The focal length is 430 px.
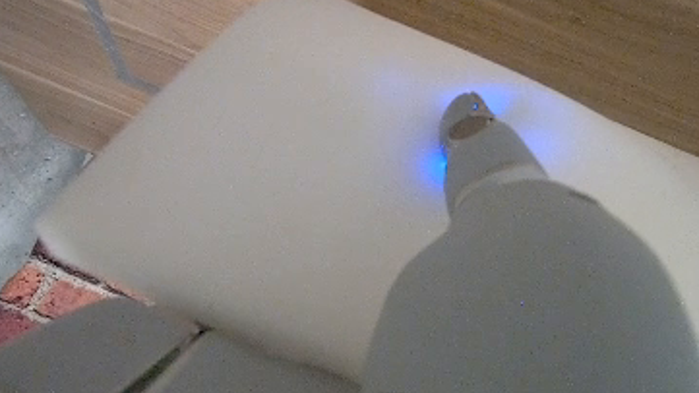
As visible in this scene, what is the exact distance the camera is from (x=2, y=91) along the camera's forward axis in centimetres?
69.5

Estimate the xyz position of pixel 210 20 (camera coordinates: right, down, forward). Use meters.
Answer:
(-0.135, -0.155, 0.454)

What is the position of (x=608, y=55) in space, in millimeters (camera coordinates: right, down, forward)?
(197, -97, 336)

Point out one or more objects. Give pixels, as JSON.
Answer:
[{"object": "foam", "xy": [283, 151]}]

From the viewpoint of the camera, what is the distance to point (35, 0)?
1.709ft

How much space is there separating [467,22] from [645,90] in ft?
0.488

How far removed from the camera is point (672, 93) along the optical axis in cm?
33.8

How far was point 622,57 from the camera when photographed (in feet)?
1.091

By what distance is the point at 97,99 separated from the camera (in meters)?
0.644

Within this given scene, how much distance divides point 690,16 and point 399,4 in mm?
202

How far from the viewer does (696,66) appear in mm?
318

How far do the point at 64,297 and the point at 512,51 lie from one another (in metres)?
0.704

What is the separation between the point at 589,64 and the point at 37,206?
0.902 m

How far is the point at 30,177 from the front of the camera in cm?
79.0

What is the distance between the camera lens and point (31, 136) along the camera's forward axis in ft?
2.530
